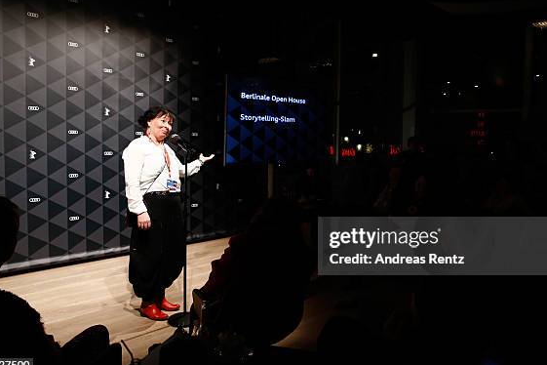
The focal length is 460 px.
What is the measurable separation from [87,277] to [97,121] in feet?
5.58

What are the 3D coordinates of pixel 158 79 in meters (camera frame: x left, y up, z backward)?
(1.42, 1.26, -5.63)

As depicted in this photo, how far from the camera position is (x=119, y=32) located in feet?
17.1

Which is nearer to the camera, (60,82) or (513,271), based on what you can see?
(513,271)

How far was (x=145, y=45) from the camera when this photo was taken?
547cm

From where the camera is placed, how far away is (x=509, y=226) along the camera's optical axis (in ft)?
12.5

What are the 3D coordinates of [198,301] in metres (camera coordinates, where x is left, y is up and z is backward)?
(0.39, -0.61, -2.38)

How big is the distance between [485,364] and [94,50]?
484cm

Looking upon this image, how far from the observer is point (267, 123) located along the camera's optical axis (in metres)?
6.01

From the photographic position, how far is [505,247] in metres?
3.88

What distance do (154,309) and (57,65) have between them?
9.17ft

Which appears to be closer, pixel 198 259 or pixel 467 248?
pixel 467 248

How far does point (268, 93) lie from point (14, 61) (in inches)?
115

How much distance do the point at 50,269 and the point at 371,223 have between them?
3.45 meters

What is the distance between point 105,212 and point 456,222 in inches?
149

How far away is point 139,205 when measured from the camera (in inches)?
130

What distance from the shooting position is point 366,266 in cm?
498

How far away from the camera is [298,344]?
10.6 feet

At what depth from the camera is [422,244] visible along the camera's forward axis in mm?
4948

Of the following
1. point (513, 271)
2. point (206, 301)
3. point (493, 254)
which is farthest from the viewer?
point (493, 254)

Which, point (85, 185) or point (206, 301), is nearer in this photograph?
point (206, 301)

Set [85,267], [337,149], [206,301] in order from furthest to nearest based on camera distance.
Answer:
[337,149]
[85,267]
[206,301]

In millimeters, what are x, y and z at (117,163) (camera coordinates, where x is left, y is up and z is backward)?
(1816, 221, -5326)
